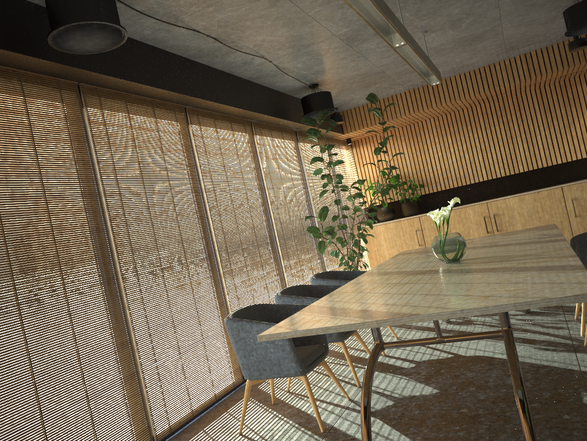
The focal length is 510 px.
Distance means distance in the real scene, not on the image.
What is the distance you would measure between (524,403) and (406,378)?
1.88 meters

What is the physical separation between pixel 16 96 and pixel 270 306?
8.46 feet

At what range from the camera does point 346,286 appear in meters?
4.39

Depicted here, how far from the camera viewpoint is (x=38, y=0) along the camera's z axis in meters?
3.64

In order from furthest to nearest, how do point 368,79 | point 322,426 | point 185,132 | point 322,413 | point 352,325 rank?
point 368,79
point 185,132
point 322,413
point 322,426
point 352,325

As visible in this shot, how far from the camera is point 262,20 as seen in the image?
15.8ft

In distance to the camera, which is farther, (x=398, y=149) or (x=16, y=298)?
(x=398, y=149)

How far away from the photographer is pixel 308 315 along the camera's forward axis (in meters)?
3.35

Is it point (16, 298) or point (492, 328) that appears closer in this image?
point (16, 298)

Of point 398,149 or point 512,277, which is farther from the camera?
point 398,149

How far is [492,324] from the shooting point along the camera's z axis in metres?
5.64

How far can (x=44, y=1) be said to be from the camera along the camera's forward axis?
144 inches

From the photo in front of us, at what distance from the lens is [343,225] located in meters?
7.98

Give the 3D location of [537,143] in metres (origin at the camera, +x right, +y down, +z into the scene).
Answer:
(4.56, -1.43, 9.47)

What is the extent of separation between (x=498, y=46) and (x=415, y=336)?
4.53 metres

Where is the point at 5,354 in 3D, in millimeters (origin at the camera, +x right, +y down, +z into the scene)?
(-1808, 840, 3190)

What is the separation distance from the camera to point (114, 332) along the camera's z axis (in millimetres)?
4013

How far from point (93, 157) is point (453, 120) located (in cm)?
754

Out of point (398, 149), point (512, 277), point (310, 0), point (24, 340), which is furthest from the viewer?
point (398, 149)

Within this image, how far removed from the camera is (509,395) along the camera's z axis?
3669 mm

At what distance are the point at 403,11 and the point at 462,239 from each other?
2575 mm

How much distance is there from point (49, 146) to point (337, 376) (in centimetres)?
331

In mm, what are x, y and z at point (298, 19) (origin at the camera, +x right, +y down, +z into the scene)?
(48, -1959, 4972)
